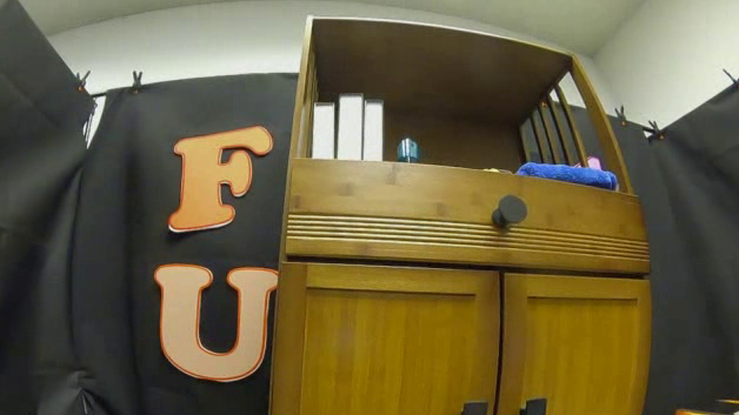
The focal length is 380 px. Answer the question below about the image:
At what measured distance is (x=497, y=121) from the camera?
1002 millimetres

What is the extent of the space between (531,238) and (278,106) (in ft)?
2.687

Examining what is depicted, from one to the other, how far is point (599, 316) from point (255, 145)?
2.910 ft

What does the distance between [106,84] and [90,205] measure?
57.3 cm

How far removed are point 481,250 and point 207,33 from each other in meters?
1.740

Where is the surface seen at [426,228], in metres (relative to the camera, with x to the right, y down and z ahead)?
(0.072, 0.029, 0.472)

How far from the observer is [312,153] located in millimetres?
616

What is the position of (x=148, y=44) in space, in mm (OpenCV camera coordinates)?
(-1016, -996, 1484)

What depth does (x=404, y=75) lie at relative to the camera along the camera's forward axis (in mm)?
868

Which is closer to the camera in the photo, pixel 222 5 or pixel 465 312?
pixel 465 312

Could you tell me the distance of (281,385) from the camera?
14.92 inches

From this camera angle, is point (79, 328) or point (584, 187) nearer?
point (584, 187)

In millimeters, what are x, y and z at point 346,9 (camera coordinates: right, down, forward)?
(-72, -1296, 1882)

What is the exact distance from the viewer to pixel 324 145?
0.622m

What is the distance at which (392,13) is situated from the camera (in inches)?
75.65

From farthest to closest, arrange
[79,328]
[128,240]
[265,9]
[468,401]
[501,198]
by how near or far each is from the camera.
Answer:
[265,9]
[128,240]
[79,328]
[501,198]
[468,401]

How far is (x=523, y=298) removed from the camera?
0.445m

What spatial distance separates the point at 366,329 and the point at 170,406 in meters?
0.711

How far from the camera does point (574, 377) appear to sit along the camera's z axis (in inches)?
16.04

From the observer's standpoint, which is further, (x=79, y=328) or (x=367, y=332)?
(x=79, y=328)

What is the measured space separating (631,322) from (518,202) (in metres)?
0.278

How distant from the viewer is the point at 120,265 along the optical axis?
81.7cm

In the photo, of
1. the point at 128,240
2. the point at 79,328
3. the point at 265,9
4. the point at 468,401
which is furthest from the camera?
the point at 265,9
